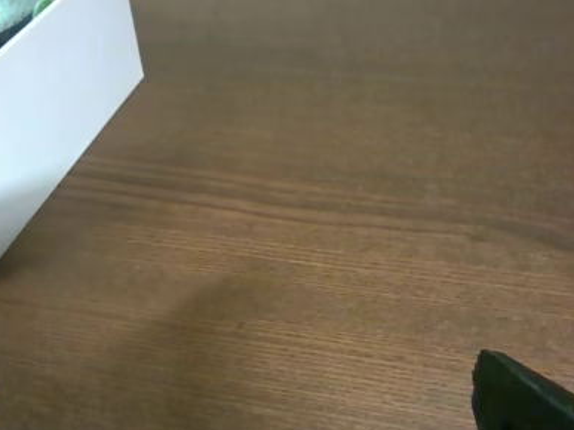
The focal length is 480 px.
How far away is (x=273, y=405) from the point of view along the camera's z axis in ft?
0.678

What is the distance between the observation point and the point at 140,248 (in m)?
0.251

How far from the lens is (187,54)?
0.364 metres

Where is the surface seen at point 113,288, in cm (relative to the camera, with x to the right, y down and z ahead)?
(-8.8, 3.7, 23.4)

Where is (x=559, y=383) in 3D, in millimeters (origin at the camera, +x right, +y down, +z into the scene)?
(115, 72, 224)

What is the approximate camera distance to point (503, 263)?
0.261m

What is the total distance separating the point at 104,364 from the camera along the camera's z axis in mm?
211

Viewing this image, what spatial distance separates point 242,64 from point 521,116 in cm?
19.2

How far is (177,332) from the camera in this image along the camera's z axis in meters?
0.223

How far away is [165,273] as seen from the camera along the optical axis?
0.794 feet

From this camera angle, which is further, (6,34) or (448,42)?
(448,42)

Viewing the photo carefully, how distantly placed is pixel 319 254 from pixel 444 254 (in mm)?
64

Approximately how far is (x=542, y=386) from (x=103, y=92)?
286 mm

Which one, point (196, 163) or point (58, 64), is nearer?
point (58, 64)

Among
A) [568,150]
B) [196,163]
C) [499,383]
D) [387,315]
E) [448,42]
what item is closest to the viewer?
[499,383]

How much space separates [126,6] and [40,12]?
0.243ft

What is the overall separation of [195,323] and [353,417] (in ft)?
0.264

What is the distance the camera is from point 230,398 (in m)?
0.207

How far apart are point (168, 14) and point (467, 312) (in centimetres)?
32.8

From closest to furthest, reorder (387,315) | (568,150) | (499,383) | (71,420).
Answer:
(499,383) < (71,420) < (387,315) < (568,150)

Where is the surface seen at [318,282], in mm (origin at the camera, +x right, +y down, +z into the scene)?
(14, 34, 246)

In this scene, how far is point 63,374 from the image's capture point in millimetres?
206

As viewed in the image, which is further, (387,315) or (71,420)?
(387,315)
